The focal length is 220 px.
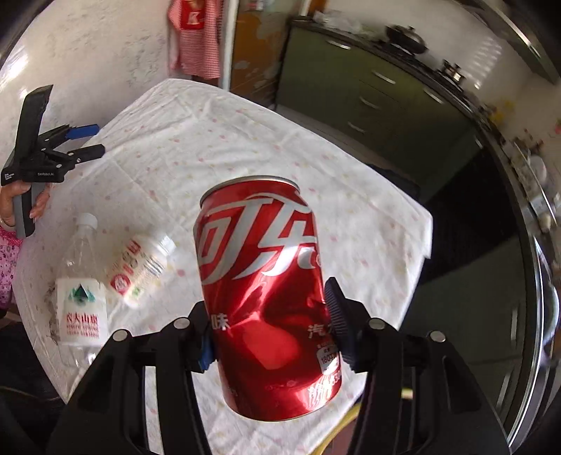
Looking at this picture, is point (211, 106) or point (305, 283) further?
point (211, 106)

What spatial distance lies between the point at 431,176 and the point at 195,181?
157.3cm

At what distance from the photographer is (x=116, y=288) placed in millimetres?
154

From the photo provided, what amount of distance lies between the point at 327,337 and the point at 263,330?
0.027 m

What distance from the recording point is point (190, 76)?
2.960 ft

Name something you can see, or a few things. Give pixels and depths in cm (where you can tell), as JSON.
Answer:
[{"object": "clear water bottle", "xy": [82, 280]}, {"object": "white pill bottle", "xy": [140, 269], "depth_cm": 17.1}, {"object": "dented red soda can", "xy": [267, 297], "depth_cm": 7.7}]

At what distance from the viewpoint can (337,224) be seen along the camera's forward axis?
11.03 inches

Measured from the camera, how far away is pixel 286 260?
0.082m

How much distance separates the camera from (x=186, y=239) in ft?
0.774

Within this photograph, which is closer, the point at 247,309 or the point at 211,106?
the point at 247,309

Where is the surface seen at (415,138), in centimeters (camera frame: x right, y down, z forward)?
(90.5, -60.2, 112.3)

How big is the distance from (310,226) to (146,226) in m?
0.226

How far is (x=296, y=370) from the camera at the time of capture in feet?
0.225

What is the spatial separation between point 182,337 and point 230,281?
0.094 feet

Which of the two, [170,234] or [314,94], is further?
[314,94]

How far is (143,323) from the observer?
0.183 meters

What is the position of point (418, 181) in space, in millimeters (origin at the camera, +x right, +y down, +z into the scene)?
(1064, -370, 1360)

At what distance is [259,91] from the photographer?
119.3 cm
